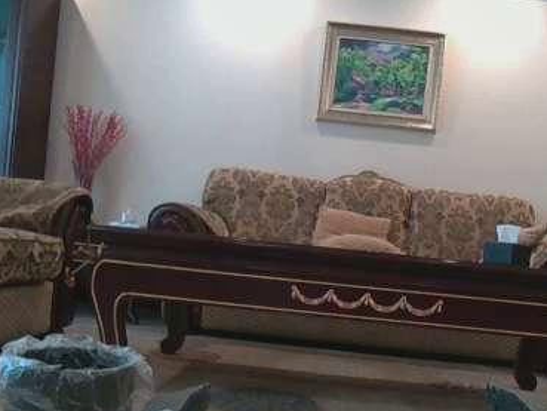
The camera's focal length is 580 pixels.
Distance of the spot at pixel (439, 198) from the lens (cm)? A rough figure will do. Approx. 352 cm.
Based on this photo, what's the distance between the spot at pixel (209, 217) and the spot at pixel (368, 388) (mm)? Approx. 1496 mm.
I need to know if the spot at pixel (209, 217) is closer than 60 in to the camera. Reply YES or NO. NO.
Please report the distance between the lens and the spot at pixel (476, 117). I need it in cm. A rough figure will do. Approx. 382 cm.
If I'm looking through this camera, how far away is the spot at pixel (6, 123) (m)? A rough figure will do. Approx. 3.73 m.
